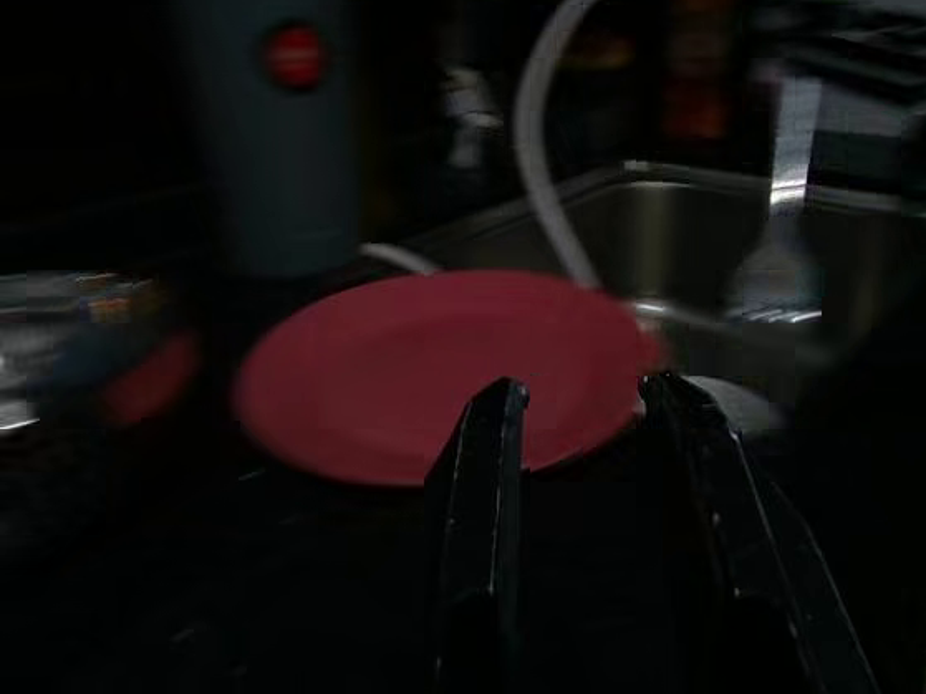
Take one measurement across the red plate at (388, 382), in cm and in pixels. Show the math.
Real size ≈ 21.6 cm
Endpoints: (236, 396), (655, 358)
Apparent size = sqrt((655 - 236)^2 + (396 - 358)^2) = 421 px
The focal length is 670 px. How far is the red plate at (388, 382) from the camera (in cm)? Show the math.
Depth = focal length * real size / apparent size = 670 * 21.6 / 421 = 34.4 cm
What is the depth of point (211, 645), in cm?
22.7
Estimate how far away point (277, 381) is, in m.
0.355
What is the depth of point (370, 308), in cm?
44.1
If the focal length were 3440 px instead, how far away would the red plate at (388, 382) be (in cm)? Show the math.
Depth = focal length * real size / apparent size = 3440 * 21.6 / 421 = 176.5 cm
